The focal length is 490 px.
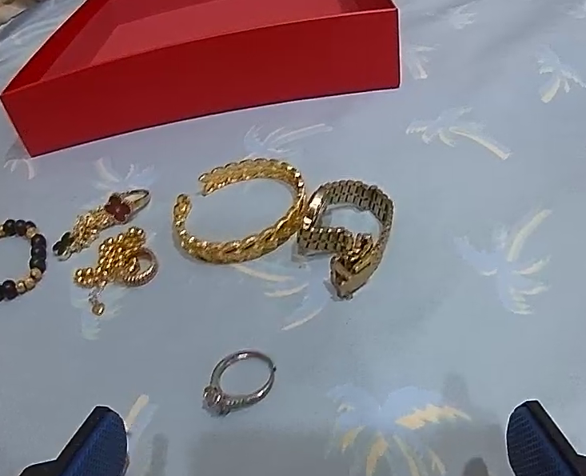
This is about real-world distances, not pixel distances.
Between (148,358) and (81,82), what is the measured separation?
178 mm

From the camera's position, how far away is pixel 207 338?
6.60 inches

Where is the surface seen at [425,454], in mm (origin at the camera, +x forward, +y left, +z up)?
(125, -37, -60)

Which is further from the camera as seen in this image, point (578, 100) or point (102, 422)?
point (578, 100)

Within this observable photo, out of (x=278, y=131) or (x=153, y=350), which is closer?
(x=153, y=350)

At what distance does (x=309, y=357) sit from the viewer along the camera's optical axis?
0.16 m

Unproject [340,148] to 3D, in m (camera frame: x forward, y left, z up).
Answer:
(0.238, -0.023, 0.044)

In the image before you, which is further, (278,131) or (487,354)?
(278,131)

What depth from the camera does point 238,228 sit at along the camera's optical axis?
20.7cm

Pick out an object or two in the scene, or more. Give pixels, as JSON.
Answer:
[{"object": "silver ring", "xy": [239, 383]}]

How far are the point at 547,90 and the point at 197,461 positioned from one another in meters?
0.26

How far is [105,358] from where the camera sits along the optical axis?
0.17 meters

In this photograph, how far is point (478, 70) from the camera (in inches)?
11.05

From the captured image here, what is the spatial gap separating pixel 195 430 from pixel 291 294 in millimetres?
60

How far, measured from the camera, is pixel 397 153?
229 millimetres

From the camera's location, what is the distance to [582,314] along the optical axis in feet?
0.49

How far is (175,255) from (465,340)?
0.389 feet

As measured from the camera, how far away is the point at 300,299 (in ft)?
0.57
